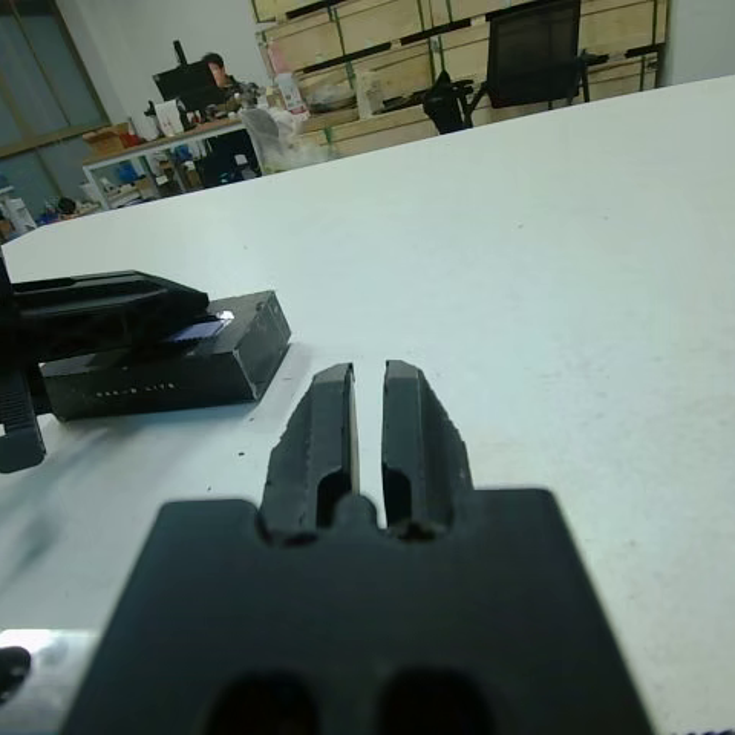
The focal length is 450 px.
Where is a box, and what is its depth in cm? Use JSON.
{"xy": [182, 369], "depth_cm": 20.8}
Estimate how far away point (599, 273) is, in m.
0.231
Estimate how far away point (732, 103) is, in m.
0.422
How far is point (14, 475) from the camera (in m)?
0.210
